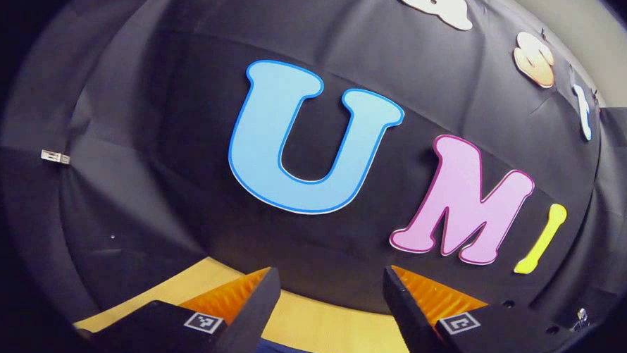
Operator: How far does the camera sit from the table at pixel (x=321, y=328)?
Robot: That's 49.4 centimeters.
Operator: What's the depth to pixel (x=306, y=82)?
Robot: The camera is 41.9 centimeters from pixel (x=306, y=82).
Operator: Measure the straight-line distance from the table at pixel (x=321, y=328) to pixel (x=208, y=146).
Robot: About 61.6 centimeters.
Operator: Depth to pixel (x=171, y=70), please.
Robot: Pixel (x=171, y=70) sits about 45.1 centimeters away.
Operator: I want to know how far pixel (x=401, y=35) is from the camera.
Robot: 39.8 centimeters.
